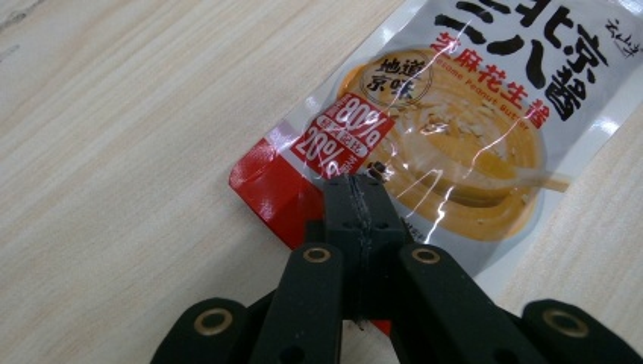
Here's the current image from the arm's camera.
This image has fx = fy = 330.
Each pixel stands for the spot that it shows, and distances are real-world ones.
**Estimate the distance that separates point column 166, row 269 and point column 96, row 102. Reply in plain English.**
Roughly 7.0 centimeters.

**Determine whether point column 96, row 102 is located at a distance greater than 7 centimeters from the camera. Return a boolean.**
True

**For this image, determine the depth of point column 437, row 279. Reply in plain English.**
Estimated at 6.3 centimeters.

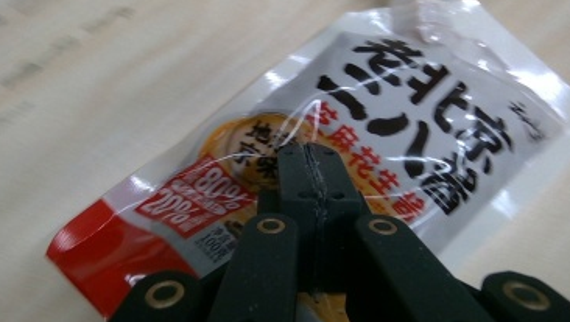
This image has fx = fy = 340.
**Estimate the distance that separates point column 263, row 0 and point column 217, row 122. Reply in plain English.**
Roughly 5.7 centimeters.

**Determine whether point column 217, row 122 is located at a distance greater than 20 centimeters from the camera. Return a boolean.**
False

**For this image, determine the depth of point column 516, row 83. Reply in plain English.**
Estimated at 13.6 centimeters.

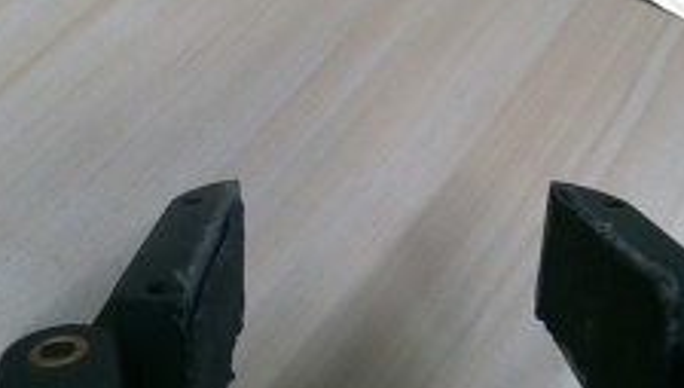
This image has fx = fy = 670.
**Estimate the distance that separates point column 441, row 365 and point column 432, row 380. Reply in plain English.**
Roughly 0.4 centimeters.

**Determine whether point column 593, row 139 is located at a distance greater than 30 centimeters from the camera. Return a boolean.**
False

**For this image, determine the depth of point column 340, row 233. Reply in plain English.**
Estimated at 13.7 centimeters.

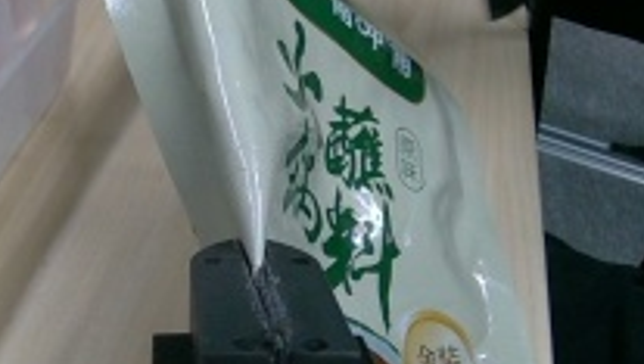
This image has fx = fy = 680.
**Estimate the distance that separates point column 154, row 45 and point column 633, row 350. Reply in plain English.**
Roughly 30.3 centimeters.

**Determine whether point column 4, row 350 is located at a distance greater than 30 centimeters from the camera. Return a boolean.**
False

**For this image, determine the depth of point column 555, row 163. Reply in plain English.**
Estimated at 145.8 centimeters.

